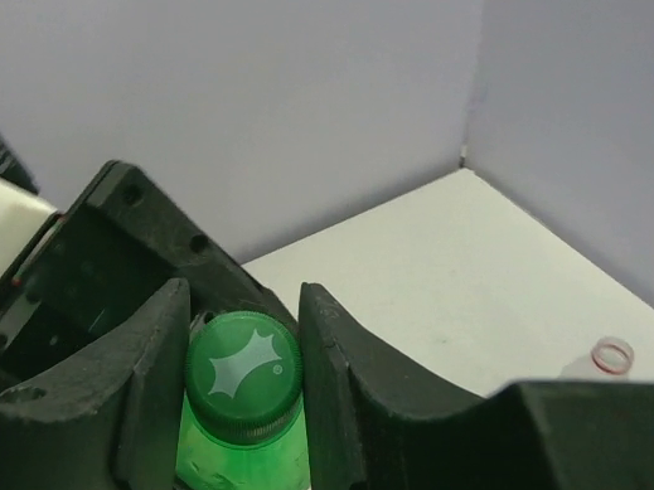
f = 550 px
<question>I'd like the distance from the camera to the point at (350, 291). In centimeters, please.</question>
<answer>87.3 centimeters</answer>
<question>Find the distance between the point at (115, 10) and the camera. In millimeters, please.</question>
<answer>576 millimeters</answer>
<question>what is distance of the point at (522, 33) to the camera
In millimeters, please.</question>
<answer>826 millimeters</answer>
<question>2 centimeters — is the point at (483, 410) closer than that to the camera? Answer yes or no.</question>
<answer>No</answer>
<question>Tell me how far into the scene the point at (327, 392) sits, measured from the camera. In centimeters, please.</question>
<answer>9.4 centimeters</answer>
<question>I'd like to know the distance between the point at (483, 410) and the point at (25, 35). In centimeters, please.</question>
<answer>64.5 centimeters</answer>
